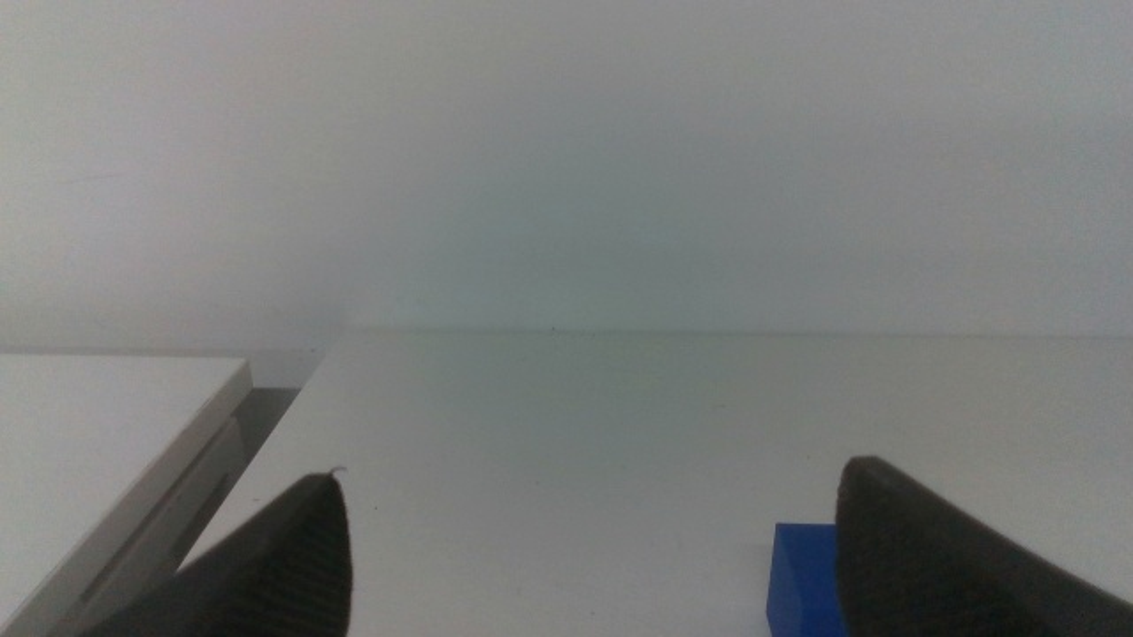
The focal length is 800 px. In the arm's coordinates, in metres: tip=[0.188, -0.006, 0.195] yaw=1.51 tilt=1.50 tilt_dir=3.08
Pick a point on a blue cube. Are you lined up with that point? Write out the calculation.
Blue cube: pixel (806, 575)
Going straight down, the gripper lands: below the image
Error right in the image: about 0.100 m
Error up in the image: about 0.157 m
Image right, in the arm's axes = (cos(yaw), sin(yaw)) = (cos(1.51), sin(1.51)) = (0.061, 0.998)
Image up, in the arm's axes = (-sin(yaw), cos(yaw)) = (-0.998, 0.061)
Move = error right * image right + error up * image up = 0.100 * (0.061, 0.998) + 0.157 * (-0.998, 0.061) = (-0.151, 0.109) m
New position = tip + move = (0.188, -0.006) + (-0.151, 0.109) = (0.037, 0.103) m
Length of the move = sqrt((-0.151)^2 + 0.109^2) = 0.186 m
Lined up (within 0.02 m)? 0.186 >= 0.02, so no
